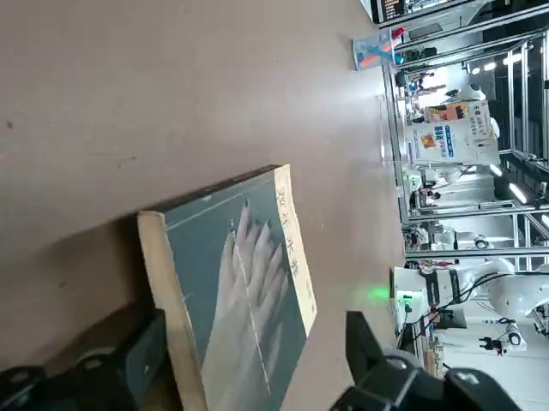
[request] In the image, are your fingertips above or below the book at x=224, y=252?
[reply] Below
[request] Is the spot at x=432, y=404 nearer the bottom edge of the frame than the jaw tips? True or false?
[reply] True
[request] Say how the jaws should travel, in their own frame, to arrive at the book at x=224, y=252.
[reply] 0.8 inches left; 0.9 inches up; 1.3 inches forward
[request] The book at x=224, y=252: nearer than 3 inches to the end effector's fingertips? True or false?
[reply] True
